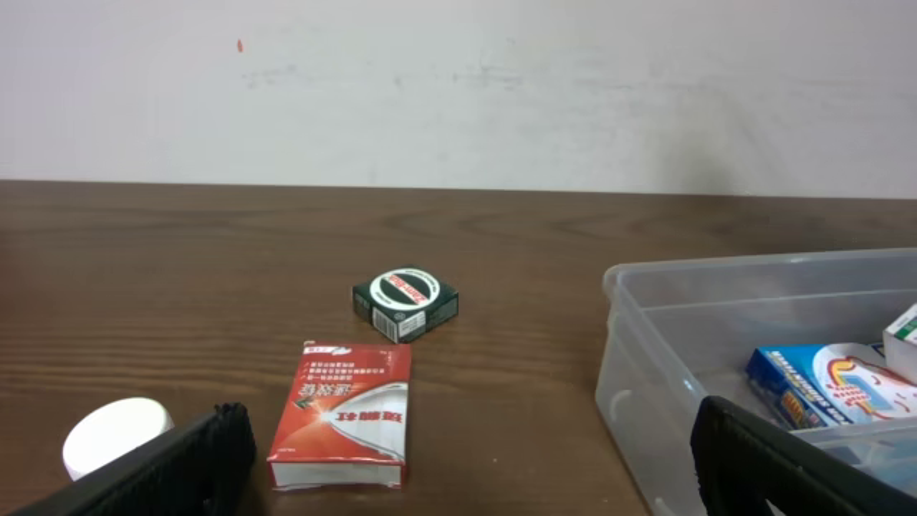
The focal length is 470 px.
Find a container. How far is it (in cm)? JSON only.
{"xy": [698, 308], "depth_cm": 31.0}
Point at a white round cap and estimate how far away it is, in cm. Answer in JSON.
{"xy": [132, 420], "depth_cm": 16.4}
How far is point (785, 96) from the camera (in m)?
0.580
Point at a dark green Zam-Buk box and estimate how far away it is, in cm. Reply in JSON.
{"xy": [406, 301], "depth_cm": 36.2}
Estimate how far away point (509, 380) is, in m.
0.334
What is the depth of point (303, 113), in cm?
56.3
